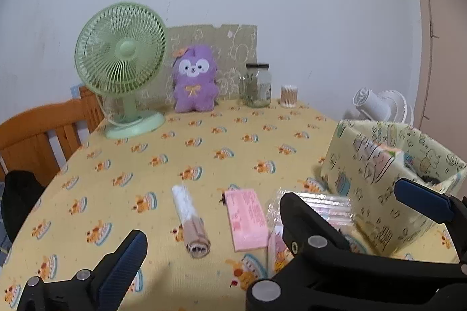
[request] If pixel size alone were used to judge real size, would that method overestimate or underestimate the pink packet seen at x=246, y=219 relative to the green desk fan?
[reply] Overestimate.
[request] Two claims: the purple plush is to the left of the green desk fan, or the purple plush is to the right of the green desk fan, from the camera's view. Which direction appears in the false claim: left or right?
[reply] Left.
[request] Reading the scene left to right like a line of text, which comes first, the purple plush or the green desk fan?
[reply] The green desk fan.
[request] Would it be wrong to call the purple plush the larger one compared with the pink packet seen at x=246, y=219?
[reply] No.
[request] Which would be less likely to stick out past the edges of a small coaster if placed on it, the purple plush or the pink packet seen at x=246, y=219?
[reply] The pink packet.
